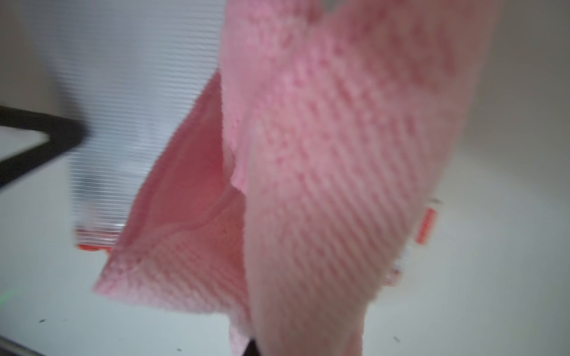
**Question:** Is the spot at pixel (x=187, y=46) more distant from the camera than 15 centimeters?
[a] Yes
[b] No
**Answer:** b

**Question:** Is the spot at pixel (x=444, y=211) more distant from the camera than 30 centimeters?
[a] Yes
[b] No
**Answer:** b

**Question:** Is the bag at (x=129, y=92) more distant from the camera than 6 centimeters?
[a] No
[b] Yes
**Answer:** b

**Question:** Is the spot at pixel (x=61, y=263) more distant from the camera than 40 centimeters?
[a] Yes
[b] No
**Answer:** b

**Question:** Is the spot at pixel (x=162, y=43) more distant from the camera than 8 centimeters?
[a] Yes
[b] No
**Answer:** a

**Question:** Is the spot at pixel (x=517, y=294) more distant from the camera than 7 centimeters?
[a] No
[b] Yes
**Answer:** b

